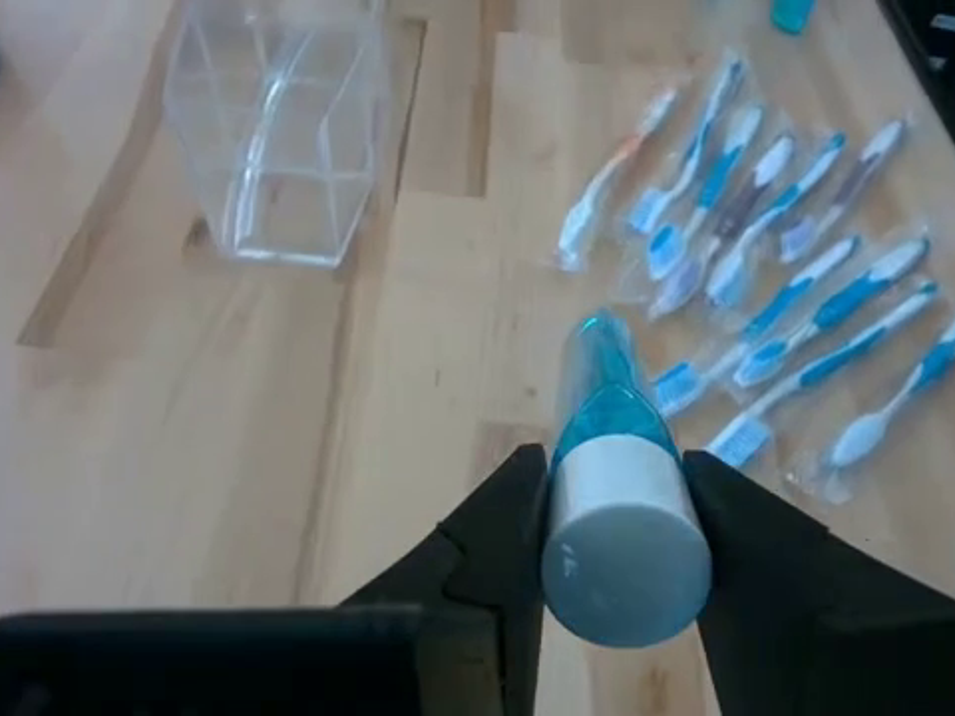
Hey, how wide's the white cap at (623,553) in centimeters? Answer: 2.0
Can you estimate how long the white cap at (623,553) is in centimeters? Answer: 2.8
